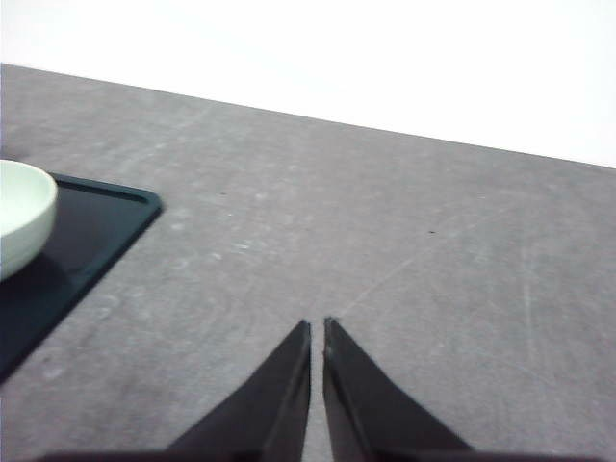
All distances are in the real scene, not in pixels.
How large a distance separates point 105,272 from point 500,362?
0.31m

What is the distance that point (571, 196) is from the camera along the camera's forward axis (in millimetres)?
579

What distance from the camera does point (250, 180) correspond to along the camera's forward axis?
502mm

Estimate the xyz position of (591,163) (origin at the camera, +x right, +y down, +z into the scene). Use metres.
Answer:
(0.431, -0.104, 0.685)

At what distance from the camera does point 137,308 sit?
1.037 ft

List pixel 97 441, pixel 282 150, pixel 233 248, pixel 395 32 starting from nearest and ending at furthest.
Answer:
pixel 97 441 → pixel 233 248 → pixel 282 150 → pixel 395 32

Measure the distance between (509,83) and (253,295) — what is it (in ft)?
1.71

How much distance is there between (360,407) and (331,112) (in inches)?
26.03

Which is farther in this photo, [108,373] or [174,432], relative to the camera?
[108,373]

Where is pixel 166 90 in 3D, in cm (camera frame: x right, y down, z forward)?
(-24.8, -22.9, 72.2)

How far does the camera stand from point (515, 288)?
395mm

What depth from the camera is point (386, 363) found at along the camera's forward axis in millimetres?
304

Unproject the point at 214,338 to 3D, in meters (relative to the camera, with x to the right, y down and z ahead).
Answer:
(-0.071, 0.075, 0.302)

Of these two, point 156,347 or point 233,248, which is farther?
point 233,248

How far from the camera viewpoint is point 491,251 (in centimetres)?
44.1

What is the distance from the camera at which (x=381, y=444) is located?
68 mm

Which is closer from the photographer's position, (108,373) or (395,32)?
(108,373)

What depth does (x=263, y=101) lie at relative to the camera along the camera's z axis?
2.323 feet

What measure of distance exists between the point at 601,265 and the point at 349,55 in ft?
1.43

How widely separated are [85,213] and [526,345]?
39.2 cm

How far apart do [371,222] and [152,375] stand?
0.870 ft

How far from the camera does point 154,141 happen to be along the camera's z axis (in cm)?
55.4

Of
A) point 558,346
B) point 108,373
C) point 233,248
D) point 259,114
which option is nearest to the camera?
point 108,373
